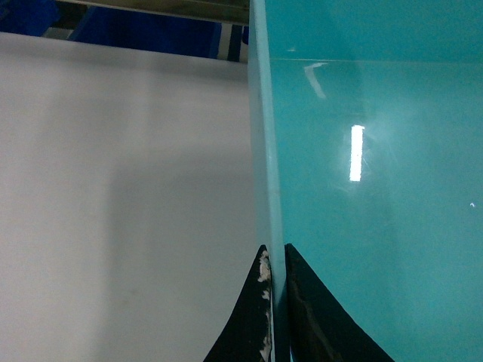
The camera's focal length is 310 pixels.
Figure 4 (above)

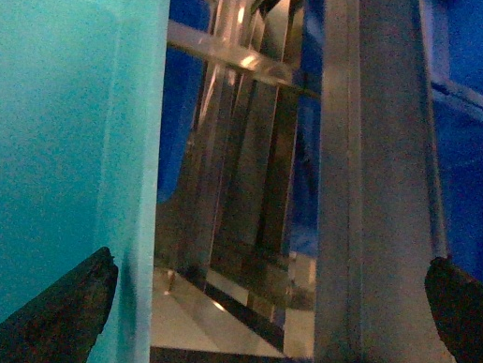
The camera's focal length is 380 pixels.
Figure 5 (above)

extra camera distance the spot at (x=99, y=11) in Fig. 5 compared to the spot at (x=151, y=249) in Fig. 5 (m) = 0.104
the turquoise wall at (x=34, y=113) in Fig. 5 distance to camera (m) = 0.179
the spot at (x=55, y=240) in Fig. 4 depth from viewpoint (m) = 0.260
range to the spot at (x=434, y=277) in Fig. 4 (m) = 0.187
